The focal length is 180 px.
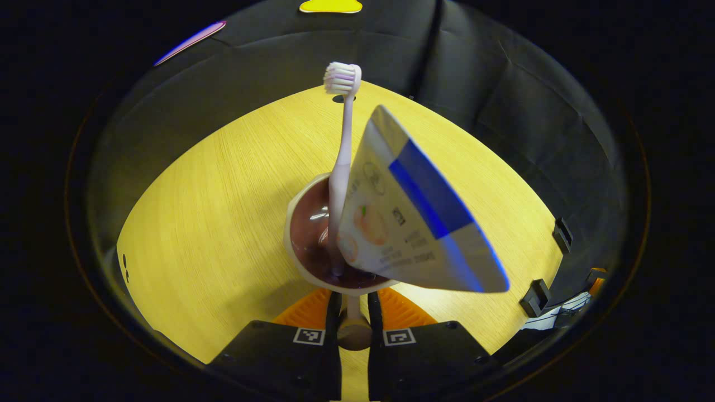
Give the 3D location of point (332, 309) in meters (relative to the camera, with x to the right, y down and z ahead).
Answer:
(-0.015, 0.074, 0.095)

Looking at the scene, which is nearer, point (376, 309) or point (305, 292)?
point (376, 309)

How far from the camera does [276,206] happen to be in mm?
217

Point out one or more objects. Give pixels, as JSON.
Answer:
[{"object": "cup", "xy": [302, 246]}]

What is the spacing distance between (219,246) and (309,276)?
0.181 meters

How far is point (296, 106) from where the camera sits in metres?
0.334

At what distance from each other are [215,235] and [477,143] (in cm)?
50.8

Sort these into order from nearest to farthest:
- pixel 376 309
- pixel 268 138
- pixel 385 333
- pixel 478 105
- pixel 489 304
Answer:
pixel 385 333
pixel 376 309
pixel 489 304
pixel 268 138
pixel 478 105

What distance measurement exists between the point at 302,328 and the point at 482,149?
1.370 ft

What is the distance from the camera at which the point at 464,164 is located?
263 millimetres

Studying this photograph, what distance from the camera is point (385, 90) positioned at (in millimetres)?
381

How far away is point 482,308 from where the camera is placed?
0.158m

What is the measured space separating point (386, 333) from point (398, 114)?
39.2 cm

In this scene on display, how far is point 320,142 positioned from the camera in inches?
10.83

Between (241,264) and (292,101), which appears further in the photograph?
(292,101)

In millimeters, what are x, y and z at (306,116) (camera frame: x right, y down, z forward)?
(-101, -207, 313)

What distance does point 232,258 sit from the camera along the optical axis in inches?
7.11

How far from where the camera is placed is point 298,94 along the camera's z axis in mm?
364
